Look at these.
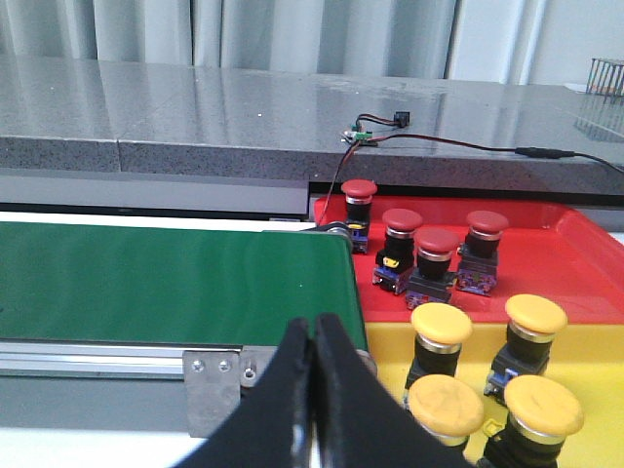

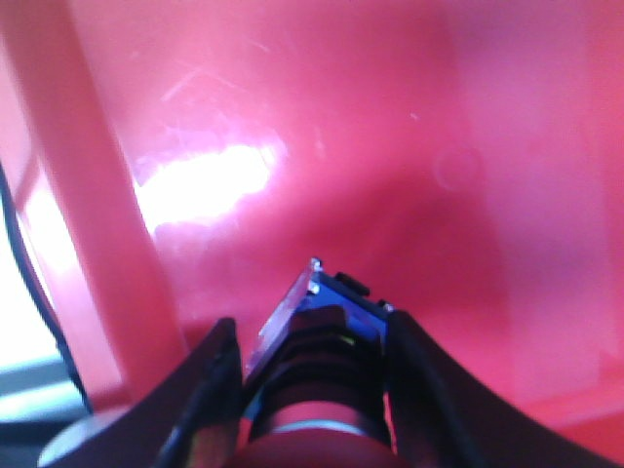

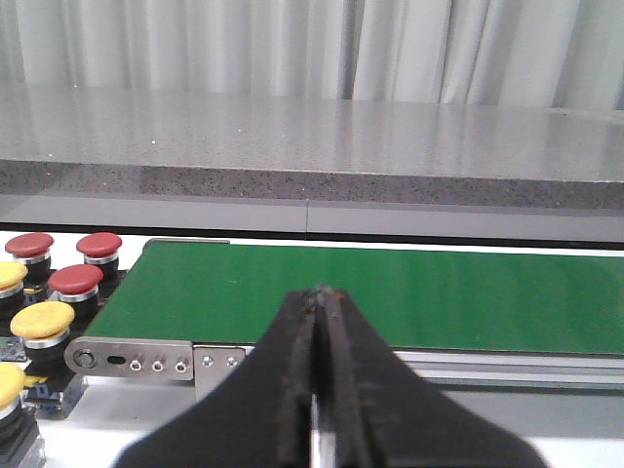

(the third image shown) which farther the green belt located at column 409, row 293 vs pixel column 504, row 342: green belt located at column 409, row 293
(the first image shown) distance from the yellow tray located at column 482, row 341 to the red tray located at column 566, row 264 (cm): 21.8
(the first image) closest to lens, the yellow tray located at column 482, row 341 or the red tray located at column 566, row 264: yellow tray
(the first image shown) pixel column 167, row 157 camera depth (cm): 55.5
